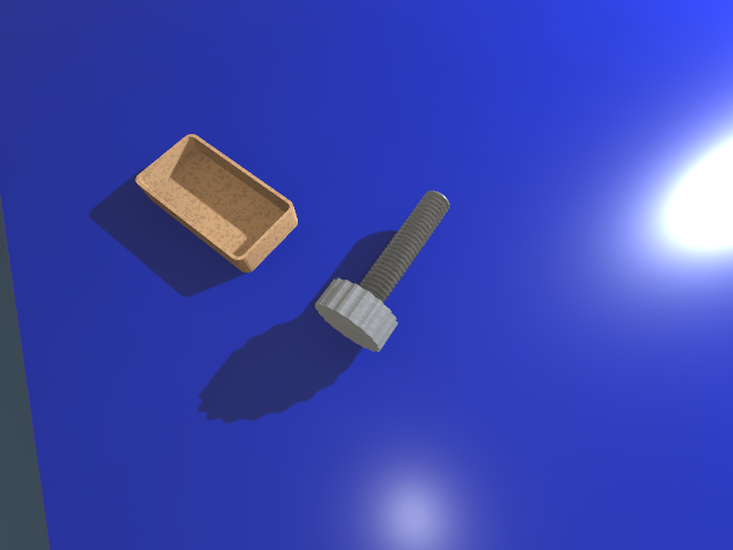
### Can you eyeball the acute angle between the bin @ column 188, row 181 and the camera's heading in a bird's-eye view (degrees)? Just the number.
53

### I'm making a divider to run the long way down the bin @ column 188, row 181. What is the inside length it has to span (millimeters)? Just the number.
103

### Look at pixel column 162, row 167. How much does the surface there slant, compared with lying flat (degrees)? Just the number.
89

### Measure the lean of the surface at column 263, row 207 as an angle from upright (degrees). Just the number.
90

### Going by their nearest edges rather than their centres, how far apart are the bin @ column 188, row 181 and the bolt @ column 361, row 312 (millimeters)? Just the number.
58

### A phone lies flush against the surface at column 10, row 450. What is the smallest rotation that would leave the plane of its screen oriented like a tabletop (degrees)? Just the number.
90

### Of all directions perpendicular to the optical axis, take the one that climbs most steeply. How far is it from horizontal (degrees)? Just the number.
23

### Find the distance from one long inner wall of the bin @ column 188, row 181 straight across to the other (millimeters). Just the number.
51

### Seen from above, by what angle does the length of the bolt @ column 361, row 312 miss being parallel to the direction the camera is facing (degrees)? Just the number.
34

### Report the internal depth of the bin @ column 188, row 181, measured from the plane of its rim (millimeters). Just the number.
18

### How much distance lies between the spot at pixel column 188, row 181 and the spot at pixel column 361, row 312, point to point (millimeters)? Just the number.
185

